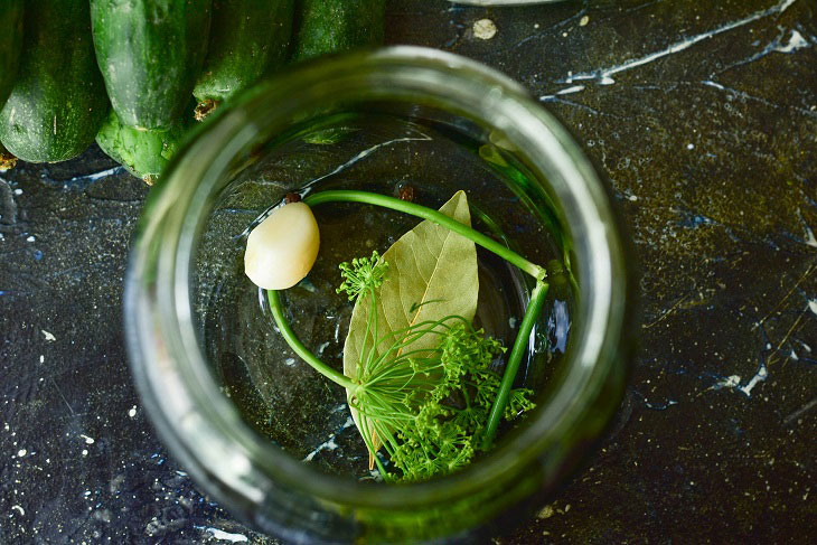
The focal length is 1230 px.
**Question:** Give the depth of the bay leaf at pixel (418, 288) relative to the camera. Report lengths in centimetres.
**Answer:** Approx. 28.5 centimetres.

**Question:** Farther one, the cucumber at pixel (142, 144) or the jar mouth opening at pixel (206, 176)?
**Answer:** The cucumber.

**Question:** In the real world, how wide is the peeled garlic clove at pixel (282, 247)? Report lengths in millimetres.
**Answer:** Approx. 16 millimetres.

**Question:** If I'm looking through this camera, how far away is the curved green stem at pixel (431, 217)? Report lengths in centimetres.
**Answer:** Approx. 28.0 centimetres.

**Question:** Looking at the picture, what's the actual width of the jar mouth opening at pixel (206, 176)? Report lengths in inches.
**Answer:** Approx. 3.5 inches.

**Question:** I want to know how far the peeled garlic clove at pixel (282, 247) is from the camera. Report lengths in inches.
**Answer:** Approx. 11.3 inches.

